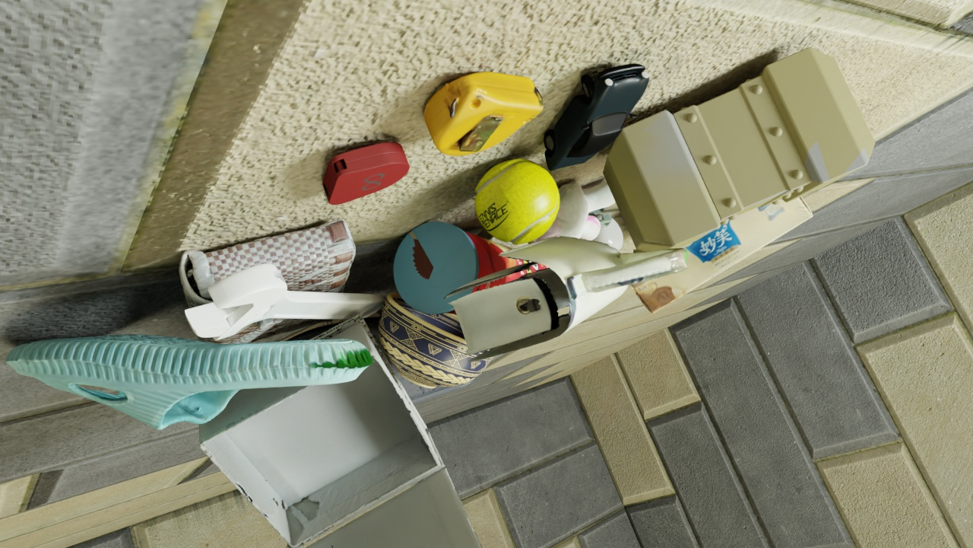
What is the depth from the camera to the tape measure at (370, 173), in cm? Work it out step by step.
Opposite edges: (323, 185), (406, 157)
Actual span across the line of sight ≈ 5.7 cm
Span in the image = √((406 - 323)² + (185 - 157)²) = 88 px
Focal length ≈ 700 px
Distance from the camera = focal length × actual span / span in the image = 700 × 5.7 / 88 = 45.3 cm
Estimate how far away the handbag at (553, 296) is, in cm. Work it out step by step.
Opposite edges: (462, 332), (684, 252)
Actual span across the line of sight ≈ 18.6 cm
Span in the image = √((684 - 462)² + (332 - 252)²) = 236 px
Distance from the camera = focal length × actual span / span in the image = 700 × 18.6 / 236 = 55.2 cm
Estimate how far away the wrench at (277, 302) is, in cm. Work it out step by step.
Opposite edges: (191, 327), (381, 296)
Actual span across the line of sight ≈ 14.8 cm
Span in the image = √((381 - 191)² + (327 - 296)²) = 193 px
Distance from the camera = focal length × actual span / span in the image = 700 × 14.8 / 193 = 53.7 cm
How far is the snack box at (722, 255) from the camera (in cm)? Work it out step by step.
Opposite edges: (641, 302), (800, 198)
Actual span across the line of sight ≈ 22.9 cm
Span in the image = √((800 - 641)² + (302 - 198)²) = 190 px
Distance from the camera = focal length × actual span / span in the image = 700 × 22.9 / 190 = 84.4 cm
